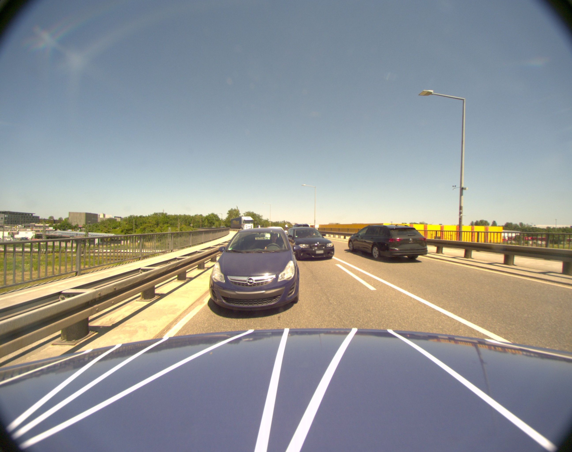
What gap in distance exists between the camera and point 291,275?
11.9ft

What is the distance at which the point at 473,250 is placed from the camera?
24.3 feet

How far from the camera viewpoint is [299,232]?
9.99m

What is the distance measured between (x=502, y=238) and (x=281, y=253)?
1068 centimetres

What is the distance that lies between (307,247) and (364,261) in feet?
9.01

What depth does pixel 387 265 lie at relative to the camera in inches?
298

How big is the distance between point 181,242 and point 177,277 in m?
7.43

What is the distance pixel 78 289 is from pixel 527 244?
1496 centimetres

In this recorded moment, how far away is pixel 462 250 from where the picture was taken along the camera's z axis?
7.75 meters

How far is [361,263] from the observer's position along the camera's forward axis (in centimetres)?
844

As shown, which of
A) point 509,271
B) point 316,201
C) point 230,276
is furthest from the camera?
point 316,201

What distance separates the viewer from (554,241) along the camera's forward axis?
746cm

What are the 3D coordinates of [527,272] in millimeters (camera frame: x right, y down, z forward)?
(7276, 1335, 6091)

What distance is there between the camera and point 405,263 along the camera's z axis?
817cm

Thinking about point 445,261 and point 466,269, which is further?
point 445,261

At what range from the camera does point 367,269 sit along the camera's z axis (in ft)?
23.9

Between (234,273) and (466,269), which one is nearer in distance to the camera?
(234,273)

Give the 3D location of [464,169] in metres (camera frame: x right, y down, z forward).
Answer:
(9.86, -3.29, 11.19)

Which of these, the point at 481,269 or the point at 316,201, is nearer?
the point at 481,269

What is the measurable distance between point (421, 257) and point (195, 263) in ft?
23.4

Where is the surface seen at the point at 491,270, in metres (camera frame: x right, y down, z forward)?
(6.52, 1.36, 6.41)

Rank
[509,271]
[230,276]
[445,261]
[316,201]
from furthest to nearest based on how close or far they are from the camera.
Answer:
[316,201] > [445,261] > [509,271] > [230,276]

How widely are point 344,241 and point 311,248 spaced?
10.5 metres
